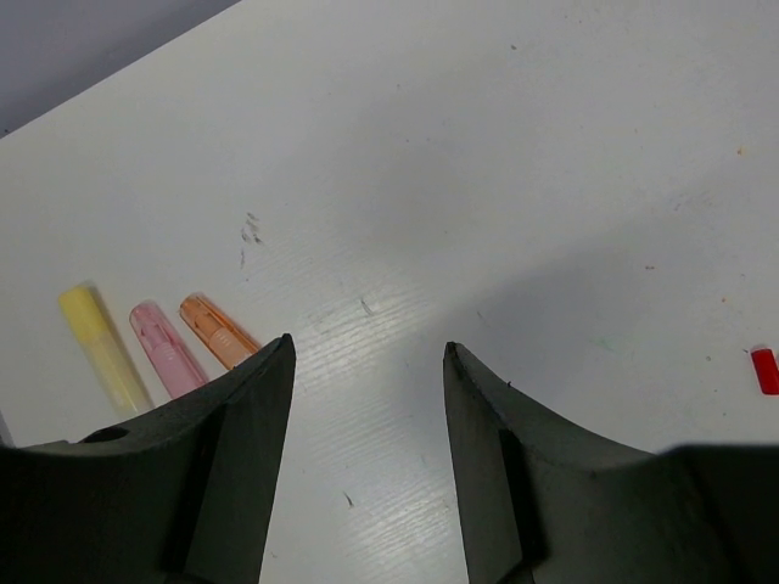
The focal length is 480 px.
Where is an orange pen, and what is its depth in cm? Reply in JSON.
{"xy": [231, 346], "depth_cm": 36.1}
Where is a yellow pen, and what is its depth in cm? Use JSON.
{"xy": [110, 361], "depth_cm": 36.6}
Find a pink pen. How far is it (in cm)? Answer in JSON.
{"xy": [177, 368], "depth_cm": 36.3}
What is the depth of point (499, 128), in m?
0.359
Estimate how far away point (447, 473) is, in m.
0.346
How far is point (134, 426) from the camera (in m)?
0.081
